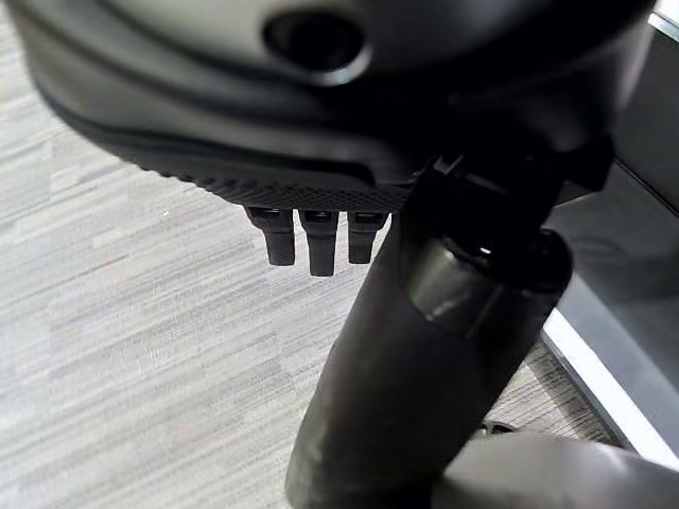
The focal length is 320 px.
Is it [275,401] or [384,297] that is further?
[275,401]

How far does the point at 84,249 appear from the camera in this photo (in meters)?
0.822

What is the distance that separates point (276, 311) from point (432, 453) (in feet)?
2.105

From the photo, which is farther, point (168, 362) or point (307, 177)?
point (168, 362)

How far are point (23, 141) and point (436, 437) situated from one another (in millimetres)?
1536

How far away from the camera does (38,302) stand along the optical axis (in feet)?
2.506

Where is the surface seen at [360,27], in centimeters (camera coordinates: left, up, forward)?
(-0.1, 3.3, 4.5)

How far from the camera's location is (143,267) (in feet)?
2.562

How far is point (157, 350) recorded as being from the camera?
687 mm

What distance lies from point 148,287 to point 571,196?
0.867m

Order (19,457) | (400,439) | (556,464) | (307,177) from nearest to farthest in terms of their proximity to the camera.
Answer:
(307,177)
(400,439)
(556,464)
(19,457)

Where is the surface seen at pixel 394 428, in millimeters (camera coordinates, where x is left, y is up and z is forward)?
(-12, -47, 94)

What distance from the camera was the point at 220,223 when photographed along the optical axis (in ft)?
2.693

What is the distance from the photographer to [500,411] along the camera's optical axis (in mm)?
594

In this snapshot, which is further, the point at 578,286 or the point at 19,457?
the point at 19,457

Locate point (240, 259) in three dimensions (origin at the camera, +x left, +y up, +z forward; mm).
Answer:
(272, 17, 769)

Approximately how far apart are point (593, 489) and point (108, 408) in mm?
808

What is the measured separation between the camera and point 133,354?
68.7cm

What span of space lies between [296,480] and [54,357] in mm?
862

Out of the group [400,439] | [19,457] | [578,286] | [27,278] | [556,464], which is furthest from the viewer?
[27,278]

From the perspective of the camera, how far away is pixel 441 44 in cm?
4.7

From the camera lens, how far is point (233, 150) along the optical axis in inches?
2.49

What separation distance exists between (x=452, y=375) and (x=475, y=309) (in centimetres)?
2.1
